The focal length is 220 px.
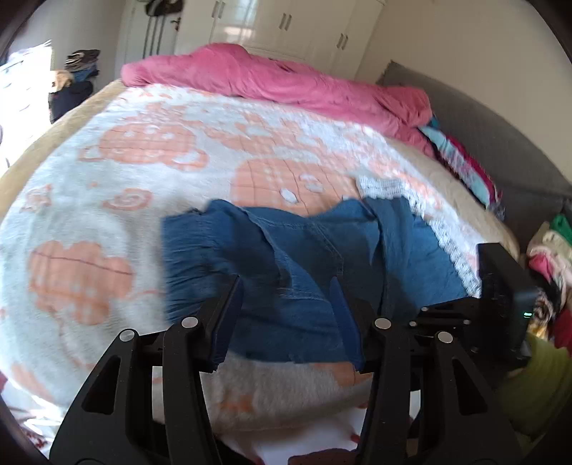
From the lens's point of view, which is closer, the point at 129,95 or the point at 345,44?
the point at 129,95

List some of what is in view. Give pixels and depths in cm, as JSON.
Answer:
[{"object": "bed", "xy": [118, 214], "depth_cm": 20.7}]

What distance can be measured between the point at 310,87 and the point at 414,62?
1.952 m

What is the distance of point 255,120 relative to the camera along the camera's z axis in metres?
0.538

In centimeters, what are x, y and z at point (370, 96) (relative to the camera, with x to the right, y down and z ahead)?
(47.6, -73.8, 101.2)

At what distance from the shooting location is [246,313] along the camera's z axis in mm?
162

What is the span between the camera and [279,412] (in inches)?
5.47

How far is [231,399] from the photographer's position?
134 mm

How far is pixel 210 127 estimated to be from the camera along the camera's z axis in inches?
17.06

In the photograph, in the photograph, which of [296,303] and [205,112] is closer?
[296,303]

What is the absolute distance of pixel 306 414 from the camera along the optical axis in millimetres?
145

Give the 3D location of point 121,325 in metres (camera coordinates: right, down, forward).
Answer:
(-0.141, 0.083, 0.135)

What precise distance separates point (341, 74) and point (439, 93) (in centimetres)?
159.0

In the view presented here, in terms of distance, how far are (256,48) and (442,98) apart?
6.834 ft

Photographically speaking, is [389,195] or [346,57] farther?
[346,57]

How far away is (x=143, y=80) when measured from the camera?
57.4 centimetres

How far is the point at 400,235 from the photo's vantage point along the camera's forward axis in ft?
1.061

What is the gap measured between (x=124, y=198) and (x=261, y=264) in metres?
0.205
